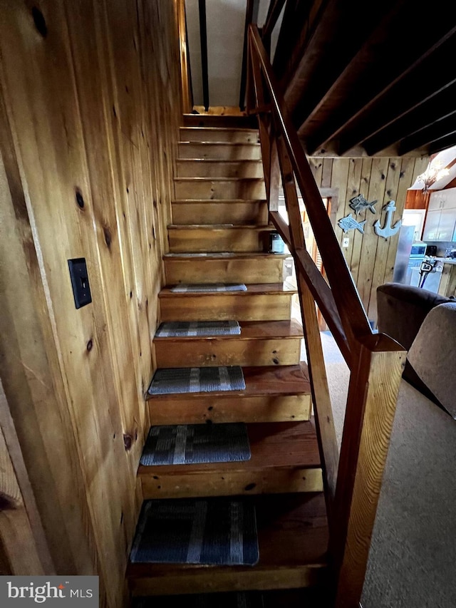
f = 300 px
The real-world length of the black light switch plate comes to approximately 12.4 cm.
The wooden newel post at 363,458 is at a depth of 75.8 cm.
